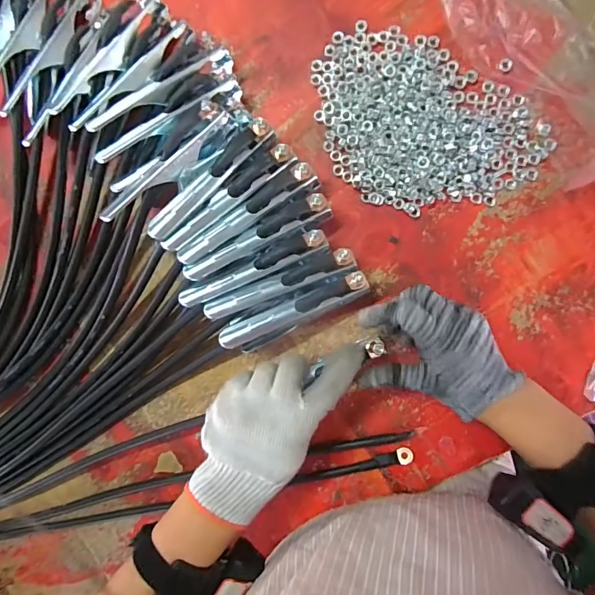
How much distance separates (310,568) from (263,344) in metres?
0.20

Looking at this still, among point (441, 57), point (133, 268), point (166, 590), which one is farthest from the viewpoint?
point (133, 268)

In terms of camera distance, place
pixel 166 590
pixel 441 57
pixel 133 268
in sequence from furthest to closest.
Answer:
pixel 133 268 > pixel 441 57 > pixel 166 590

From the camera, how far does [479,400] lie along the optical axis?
31.7 centimetres

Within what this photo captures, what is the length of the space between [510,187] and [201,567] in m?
0.41

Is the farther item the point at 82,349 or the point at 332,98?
the point at 82,349

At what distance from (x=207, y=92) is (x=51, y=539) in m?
0.51

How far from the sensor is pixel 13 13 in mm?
387

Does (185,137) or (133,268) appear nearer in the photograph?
(185,137)

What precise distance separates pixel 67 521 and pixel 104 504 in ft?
0.17

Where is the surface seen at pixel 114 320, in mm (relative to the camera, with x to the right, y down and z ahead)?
(-189, 24, 419)

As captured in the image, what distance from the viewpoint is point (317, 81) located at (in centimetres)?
38.0

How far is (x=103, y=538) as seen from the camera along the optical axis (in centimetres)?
44.5

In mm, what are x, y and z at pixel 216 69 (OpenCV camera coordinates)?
(-70, -196, 359)

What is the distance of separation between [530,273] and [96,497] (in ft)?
1.65

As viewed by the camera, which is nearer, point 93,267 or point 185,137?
point 185,137

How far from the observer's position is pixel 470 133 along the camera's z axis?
362mm

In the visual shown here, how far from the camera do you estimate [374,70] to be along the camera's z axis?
37.0cm

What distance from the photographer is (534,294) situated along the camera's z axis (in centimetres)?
37.7

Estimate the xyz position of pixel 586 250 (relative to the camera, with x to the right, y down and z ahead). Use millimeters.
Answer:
(259, -41, 372)

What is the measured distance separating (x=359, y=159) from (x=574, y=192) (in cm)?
19.2

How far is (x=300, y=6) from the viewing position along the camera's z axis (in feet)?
1.26

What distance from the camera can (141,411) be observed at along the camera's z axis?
430 millimetres
